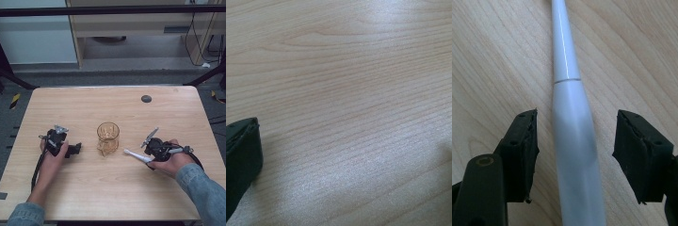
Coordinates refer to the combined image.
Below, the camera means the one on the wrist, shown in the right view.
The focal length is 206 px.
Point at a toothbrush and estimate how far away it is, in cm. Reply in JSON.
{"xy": [571, 131], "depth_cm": 9.1}
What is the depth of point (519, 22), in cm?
12.9
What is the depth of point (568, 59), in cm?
11.4
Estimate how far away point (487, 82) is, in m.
0.126
